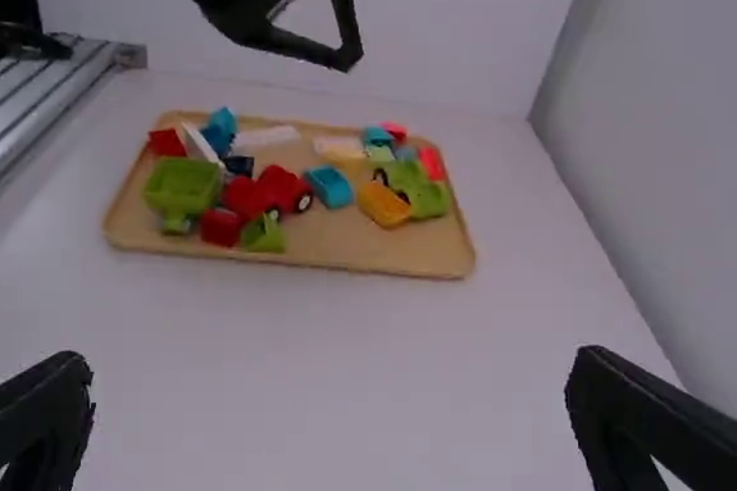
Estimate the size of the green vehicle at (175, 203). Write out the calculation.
Actual span: about 8.2 cm
Opposite edges: (163, 229), (198, 159)
Span in pixels = sqrt((198 - 163)^2 + (229 - 159)^2) = 78 px
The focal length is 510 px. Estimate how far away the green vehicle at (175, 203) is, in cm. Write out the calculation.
Depth = focal length * actual span / span in pixels = 510 * 8.2 / 78 = 53.6 cm
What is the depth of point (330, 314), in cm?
45.1
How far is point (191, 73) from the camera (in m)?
0.808
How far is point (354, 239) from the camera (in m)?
0.534
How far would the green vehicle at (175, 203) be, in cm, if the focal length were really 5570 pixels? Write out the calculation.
Depth = focal length * actual span / span in pixels = 5570 * 8.2 / 78 = 585.6 cm
